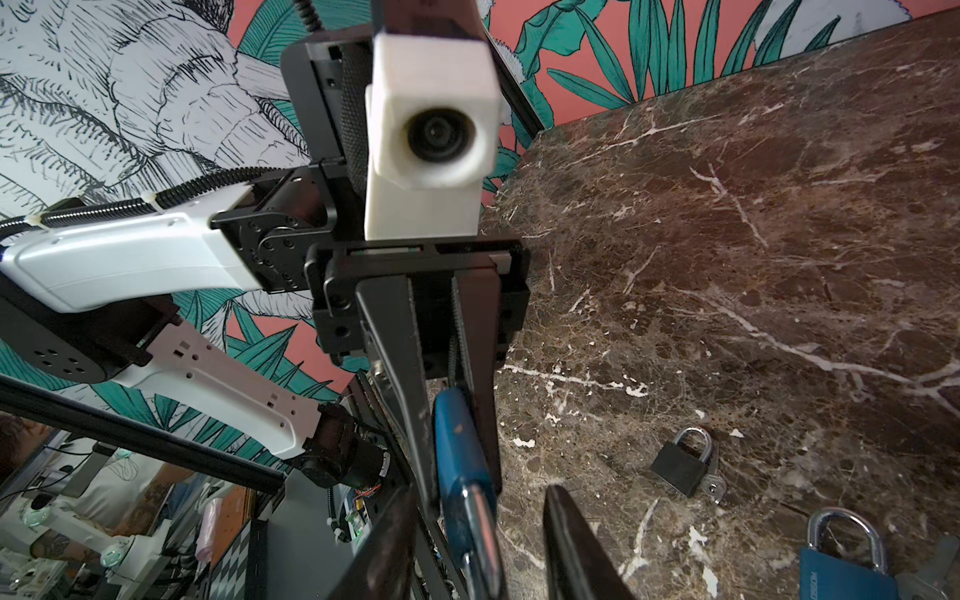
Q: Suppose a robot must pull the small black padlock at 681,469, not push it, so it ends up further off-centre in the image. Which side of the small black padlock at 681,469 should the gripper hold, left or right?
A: right
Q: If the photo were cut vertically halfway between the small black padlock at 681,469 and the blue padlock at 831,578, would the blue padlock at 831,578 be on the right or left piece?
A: right
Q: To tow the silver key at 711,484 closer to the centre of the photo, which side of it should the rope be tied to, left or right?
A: left
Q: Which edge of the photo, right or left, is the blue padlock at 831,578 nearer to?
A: right
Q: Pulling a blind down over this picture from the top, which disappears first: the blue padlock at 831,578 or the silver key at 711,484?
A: the silver key
